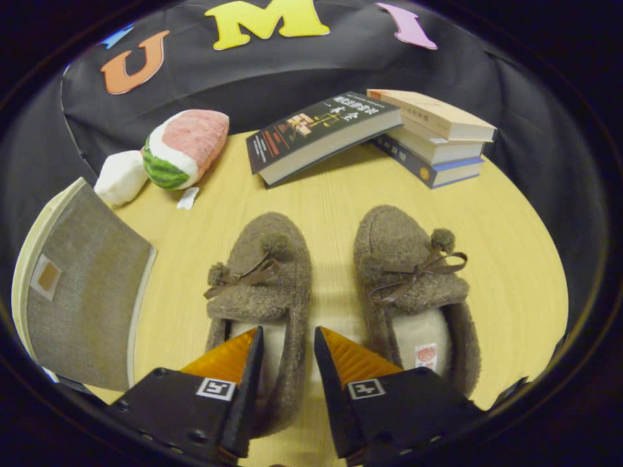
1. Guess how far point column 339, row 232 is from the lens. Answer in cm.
24.5 cm
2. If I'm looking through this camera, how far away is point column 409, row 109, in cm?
27.9 cm
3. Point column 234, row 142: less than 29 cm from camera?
No
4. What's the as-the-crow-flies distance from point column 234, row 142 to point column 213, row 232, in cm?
36.1 cm
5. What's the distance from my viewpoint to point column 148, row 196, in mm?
360 mm
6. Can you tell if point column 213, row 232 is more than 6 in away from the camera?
Yes
